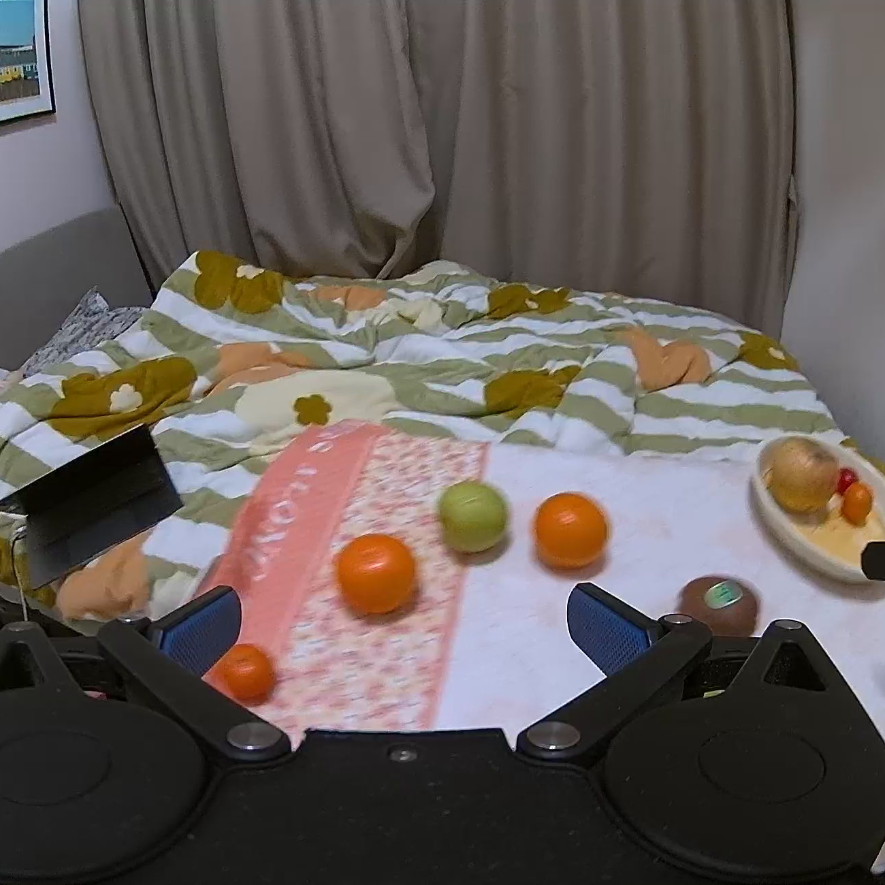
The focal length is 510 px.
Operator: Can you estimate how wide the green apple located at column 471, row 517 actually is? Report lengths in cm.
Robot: 5.2
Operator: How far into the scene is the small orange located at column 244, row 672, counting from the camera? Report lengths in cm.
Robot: 28.7
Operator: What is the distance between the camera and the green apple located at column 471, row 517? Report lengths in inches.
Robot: 14.2
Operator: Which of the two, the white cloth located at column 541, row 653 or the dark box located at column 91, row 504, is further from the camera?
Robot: dark box
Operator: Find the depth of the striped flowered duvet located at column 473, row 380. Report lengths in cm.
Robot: 92.2
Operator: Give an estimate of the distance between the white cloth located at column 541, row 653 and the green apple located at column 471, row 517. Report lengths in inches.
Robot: 4.3
